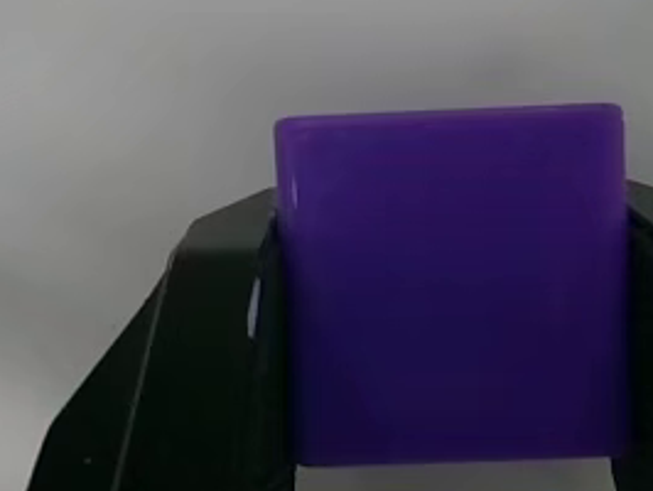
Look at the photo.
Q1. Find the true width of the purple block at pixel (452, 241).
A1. 2.8 cm

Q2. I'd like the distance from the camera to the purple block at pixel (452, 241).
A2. 7.8 cm

